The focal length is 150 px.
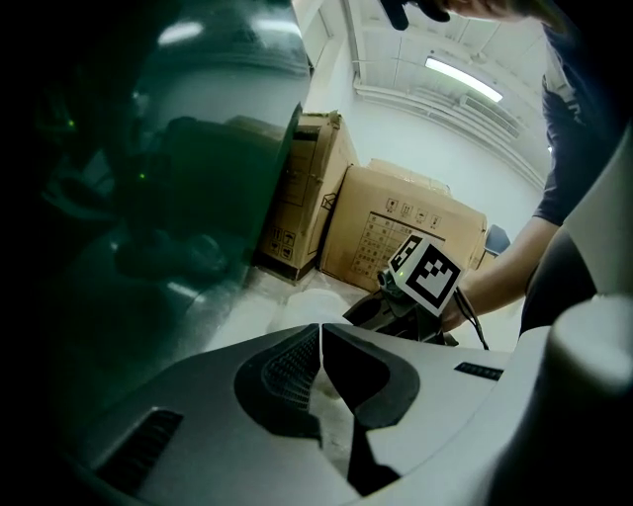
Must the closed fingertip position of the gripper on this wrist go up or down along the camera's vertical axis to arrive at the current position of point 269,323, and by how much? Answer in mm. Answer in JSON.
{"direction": "down", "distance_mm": 119}

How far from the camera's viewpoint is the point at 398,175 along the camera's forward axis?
74.0 centimetres

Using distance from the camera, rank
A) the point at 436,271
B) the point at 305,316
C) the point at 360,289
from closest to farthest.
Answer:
the point at 436,271 → the point at 305,316 → the point at 360,289

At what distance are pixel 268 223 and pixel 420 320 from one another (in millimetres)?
463

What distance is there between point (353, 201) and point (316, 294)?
13.33 inches

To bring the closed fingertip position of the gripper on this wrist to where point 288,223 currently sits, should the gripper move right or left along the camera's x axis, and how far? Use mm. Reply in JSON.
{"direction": "left", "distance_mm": 103}

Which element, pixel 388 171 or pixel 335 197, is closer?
pixel 335 197

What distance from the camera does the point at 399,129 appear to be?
93.1cm

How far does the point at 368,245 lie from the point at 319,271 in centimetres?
22.8

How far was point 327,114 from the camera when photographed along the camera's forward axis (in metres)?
0.317

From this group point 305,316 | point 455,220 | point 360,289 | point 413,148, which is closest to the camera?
point 305,316

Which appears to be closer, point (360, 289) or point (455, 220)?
point (455, 220)

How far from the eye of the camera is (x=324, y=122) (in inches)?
12.84

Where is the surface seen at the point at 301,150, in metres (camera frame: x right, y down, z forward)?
(-0.051, -0.285, 0.367)

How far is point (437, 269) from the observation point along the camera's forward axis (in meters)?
0.136

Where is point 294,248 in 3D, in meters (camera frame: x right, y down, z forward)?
(-0.079, -0.014, 0.461)

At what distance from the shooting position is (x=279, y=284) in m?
0.488

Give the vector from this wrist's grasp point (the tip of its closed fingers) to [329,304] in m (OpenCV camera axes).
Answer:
(0.018, 0.075, 0.248)

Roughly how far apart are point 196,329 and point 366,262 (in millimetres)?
542

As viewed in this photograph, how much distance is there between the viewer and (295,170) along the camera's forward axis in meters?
0.389

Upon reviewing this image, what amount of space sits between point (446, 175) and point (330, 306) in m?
1.315

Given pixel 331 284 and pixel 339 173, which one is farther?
pixel 331 284

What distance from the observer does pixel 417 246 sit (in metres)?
0.155

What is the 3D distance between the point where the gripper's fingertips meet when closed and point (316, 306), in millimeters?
253

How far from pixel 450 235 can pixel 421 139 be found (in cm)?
105.4

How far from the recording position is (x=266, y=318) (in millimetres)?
345

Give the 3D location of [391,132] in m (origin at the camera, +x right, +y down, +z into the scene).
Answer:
(0.580, -0.976, 0.951)
